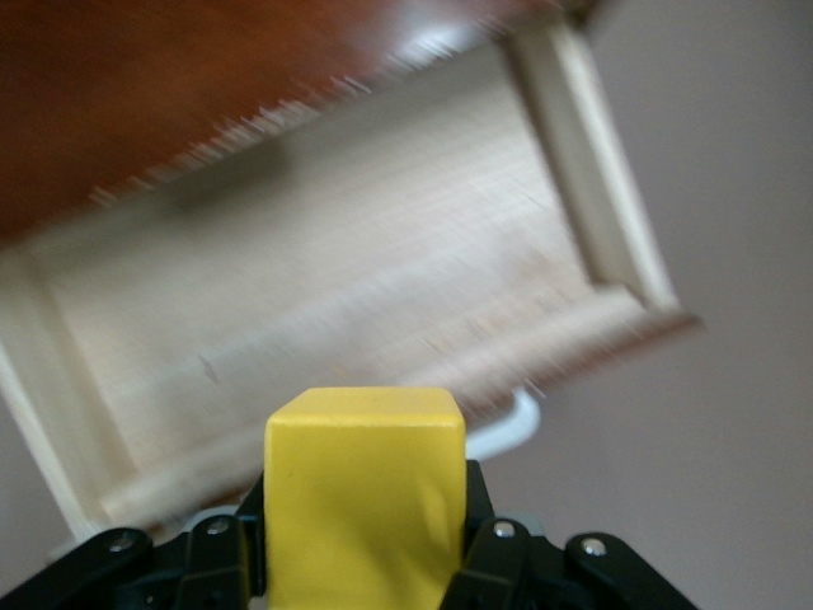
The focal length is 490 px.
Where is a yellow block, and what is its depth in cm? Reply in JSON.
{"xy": [365, 463], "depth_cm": 11.7}
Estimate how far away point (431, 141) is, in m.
0.282
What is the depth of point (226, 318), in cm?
28.8
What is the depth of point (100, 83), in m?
0.195
